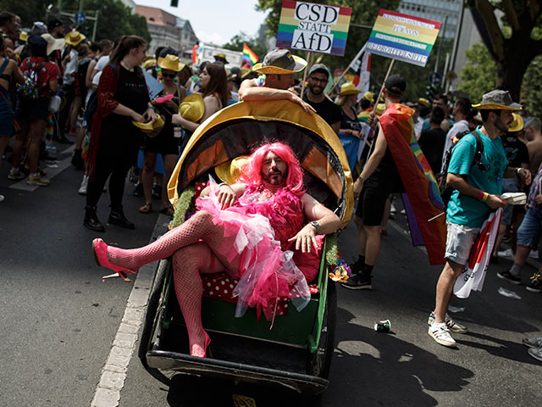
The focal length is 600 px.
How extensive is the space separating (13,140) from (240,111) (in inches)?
345

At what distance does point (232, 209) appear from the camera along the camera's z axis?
3.99 metres

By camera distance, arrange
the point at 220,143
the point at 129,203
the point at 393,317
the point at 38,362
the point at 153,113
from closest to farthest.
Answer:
1. the point at 38,362
2. the point at 220,143
3. the point at 393,317
4. the point at 153,113
5. the point at 129,203

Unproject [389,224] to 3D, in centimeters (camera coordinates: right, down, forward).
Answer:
(214, 38, 1084)

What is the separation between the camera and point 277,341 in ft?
12.2

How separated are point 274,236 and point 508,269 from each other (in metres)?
5.86

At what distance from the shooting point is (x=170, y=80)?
8.38 meters

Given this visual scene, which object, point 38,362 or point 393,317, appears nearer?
point 38,362

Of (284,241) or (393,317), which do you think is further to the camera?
(393,317)

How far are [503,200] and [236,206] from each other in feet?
7.98

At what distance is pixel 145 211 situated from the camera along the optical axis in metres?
8.04

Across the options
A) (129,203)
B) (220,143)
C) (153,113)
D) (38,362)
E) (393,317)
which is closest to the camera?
(38,362)

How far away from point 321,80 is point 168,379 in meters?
4.37

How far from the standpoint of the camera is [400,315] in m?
5.80

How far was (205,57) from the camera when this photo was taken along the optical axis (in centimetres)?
3281

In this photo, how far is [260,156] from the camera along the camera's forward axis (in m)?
4.35

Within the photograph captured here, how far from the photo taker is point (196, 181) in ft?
15.3

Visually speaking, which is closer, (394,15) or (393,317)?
(393,317)

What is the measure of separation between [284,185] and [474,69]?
50674 mm

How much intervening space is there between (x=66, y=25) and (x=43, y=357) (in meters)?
16.9

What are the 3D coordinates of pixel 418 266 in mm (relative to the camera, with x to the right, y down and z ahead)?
(1974, 843, 7984)

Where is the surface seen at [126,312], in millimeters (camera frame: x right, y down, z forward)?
(-1123, 846, 4648)

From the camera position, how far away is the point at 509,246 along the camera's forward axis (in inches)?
422
